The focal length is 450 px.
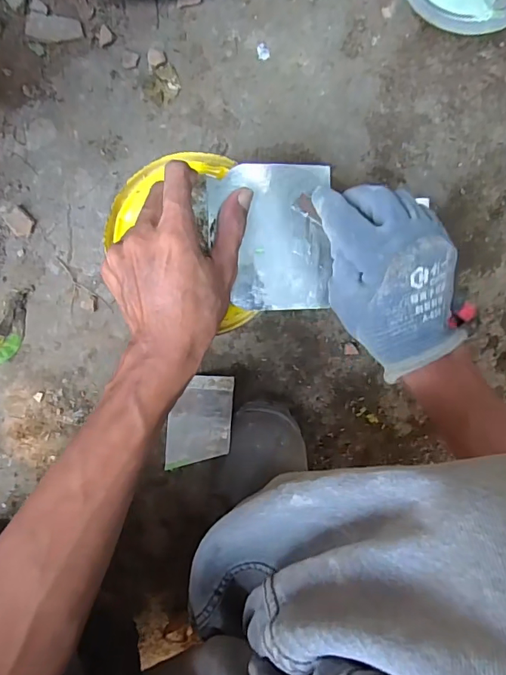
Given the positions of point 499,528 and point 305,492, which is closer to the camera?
point 499,528

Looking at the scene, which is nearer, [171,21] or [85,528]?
[85,528]

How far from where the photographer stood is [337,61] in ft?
1.683

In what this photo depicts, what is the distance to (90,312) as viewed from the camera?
0.531 meters

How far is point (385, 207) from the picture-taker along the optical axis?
32.3 cm

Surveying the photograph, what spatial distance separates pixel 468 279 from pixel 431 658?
501mm

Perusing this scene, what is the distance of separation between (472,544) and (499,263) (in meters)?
0.491

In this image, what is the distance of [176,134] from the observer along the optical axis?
1.703 ft

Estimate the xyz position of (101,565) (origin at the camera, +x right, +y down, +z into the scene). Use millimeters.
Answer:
(-95, 143, 282)

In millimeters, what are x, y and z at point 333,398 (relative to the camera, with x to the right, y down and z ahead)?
(98, 75, 550)

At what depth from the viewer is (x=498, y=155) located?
1.749ft

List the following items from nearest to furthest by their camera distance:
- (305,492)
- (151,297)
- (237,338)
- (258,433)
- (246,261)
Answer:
(305,492) < (151,297) < (246,261) < (258,433) < (237,338)

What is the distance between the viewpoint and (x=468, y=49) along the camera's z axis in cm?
52.6

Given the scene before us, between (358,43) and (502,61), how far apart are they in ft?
0.561

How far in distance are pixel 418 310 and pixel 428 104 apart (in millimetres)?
332

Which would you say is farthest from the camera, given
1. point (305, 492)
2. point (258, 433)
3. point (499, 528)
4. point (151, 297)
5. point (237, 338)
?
point (237, 338)

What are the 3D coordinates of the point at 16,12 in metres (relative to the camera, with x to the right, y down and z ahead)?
(-0.265, -0.364, 0.504)

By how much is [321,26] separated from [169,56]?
17.6 centimetres

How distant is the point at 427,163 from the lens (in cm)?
52.7

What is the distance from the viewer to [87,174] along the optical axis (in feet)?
1.703

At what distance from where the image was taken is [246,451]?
492 mm

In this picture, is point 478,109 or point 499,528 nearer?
point 499,528

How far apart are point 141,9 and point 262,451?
52.0cm
